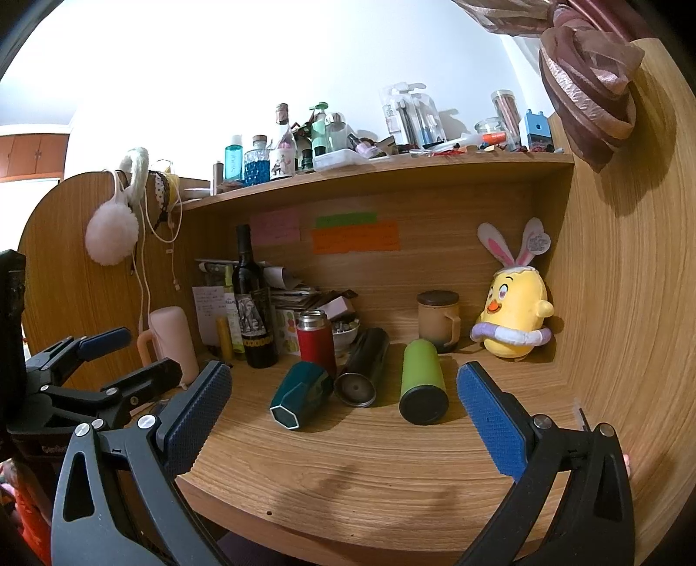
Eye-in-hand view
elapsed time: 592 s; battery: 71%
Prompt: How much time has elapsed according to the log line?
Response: 592 s

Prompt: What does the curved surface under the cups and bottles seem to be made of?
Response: Wood or wood laminate

Prompt: What's the distance from my viewpoint to the spot at (338, 197)? Round it. Tell me briefly.
Response: Depth: 56 centimeters.

Prompt: Ranking the desk located at (370, 479) and the spot at (221, 228) by distance from the camera, which comes out farther? Answer in a sentence.
Response: I think the spot at (221, 228).

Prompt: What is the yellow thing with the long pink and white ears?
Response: It is a plush toy that looks like a chick wearing bunny ears.

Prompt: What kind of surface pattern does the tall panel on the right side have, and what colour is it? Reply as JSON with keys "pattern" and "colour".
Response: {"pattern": "wood grain", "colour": "light brown"}

Prompt: Please identify which of the spot at (152, 273) and the spot at (490, 261) is nearest the camera. Tell me briefly.
Response: Closer: the spot at (152, 273)

